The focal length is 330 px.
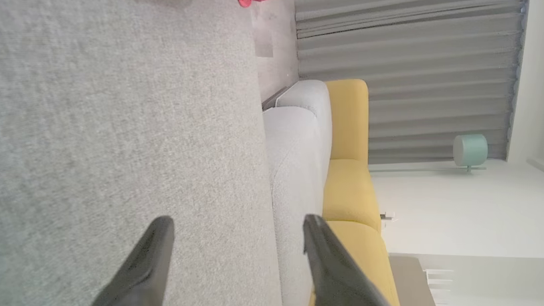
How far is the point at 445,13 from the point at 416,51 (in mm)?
394

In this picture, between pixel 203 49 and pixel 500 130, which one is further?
pixel 500 130

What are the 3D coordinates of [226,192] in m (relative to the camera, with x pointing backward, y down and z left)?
(-0.240, 0.030, 0.034)

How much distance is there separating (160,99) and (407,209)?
2.713 m

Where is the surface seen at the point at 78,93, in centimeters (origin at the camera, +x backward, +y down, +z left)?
(-11.7, -2.2, 7.1)

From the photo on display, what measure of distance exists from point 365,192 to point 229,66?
6.529 ft

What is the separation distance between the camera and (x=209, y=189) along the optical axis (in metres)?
0.212

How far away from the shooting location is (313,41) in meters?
3.627

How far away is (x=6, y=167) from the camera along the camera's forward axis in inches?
3.51

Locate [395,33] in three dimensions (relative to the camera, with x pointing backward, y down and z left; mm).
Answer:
(-3503, -1151, -1198)

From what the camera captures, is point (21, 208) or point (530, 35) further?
point (530, 35)

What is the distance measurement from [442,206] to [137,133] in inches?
112.04

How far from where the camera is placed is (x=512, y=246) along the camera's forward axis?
6.551 feet

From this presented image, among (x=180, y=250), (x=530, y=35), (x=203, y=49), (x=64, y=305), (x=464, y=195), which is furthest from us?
(x=530, y=35)

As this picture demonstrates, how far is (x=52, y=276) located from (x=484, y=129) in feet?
13.669

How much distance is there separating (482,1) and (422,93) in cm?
92.1

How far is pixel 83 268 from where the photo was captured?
0.111m

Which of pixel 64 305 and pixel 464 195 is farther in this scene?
pixel 464 195

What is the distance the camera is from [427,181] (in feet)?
10.376

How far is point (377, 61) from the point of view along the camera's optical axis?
3.587 metres

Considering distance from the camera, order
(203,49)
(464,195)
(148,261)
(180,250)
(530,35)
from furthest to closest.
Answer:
(530,35) → (464,195) → (203,49) → (180,250) → (148,261)

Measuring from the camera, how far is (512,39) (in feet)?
11.081

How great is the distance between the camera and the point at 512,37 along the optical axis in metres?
3.375
